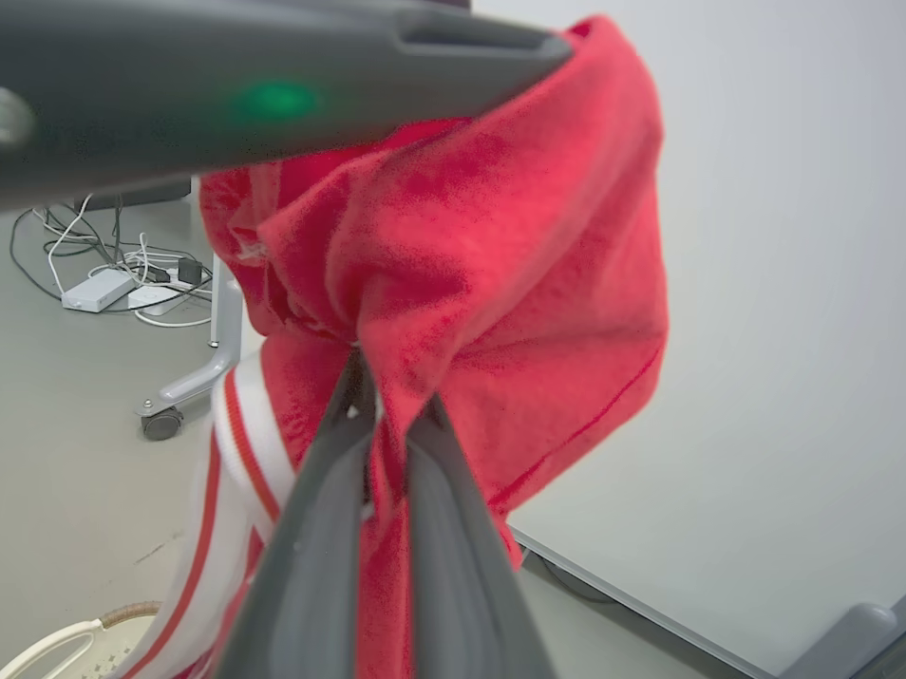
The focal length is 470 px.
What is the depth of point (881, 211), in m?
0.38
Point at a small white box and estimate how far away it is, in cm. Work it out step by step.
Pixel: (108, 286)
Endpoints: (71, 308), (129, 274)
Size in pixels = √((129 − 71)² + (308 − 274)²) = 67 px
True size ≈ 17.4 cm
Depth = focal length × true size / size in pixels = 470 × 17.4 / 67 = 122.1 cm
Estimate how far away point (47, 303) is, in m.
1.11
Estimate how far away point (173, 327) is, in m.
1.13
